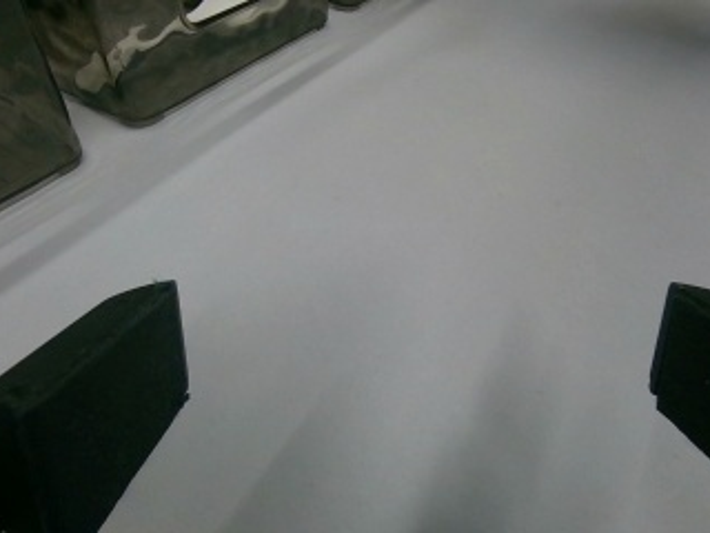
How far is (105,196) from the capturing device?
18.4 cm

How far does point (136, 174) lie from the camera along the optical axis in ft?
0.635

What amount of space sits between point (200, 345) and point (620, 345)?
137mm

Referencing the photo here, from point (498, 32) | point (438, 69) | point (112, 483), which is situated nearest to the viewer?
point (112, 483)

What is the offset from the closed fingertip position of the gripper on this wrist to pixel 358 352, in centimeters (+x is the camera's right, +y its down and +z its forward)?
(-1.3, 1.9, 3.7)

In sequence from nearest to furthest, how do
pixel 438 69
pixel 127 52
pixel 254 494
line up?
pixel 254 494 < pixel 127 52 < pixel 438 69

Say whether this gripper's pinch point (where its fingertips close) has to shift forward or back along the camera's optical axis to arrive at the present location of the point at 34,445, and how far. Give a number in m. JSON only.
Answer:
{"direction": "back", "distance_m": 0.062}

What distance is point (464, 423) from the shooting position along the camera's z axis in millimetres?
138

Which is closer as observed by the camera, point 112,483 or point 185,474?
point 112,483

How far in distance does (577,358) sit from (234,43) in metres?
0.206

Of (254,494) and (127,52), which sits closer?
(254,494)

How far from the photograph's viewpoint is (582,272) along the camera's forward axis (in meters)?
0.180

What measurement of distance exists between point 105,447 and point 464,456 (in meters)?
0.098

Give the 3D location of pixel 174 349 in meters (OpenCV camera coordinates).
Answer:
(-0.029, 0.013, 0.078)

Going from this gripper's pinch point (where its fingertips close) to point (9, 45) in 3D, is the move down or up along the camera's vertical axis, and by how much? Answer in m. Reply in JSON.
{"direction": "up", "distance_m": 0.076}

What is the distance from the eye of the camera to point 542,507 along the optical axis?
0.124m

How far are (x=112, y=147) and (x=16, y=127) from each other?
3.9cm

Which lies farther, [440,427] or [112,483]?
[440,427]

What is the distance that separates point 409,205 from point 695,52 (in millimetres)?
277

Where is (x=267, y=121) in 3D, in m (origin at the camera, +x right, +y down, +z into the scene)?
(-0.040, -0.067, 0.224)

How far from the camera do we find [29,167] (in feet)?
0.579

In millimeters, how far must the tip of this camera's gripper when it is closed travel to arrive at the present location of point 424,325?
48

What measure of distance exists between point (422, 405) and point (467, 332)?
0.031 m

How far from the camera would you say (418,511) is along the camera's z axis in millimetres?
122

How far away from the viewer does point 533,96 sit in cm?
26.0

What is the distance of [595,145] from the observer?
9.30 inches

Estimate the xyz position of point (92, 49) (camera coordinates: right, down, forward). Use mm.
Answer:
(-101, -84, 189)
